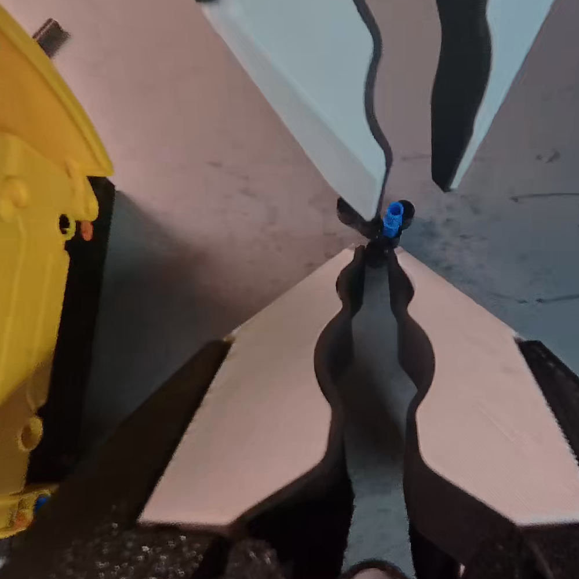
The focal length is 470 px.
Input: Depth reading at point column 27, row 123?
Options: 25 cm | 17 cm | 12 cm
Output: 12 cm
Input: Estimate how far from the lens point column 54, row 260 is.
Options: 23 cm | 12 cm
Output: 12 cm
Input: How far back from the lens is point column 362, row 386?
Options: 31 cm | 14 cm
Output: 14 cm
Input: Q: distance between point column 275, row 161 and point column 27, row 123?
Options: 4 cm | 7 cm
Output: 7 cm
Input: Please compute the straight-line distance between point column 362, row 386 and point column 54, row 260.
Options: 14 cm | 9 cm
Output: 9 cm
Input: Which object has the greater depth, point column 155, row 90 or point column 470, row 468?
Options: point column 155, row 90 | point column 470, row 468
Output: point column 155, row 90
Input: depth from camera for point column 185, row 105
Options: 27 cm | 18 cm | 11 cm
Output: 18 cm
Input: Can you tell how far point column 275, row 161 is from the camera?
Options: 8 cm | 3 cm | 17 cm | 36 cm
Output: 17 cm
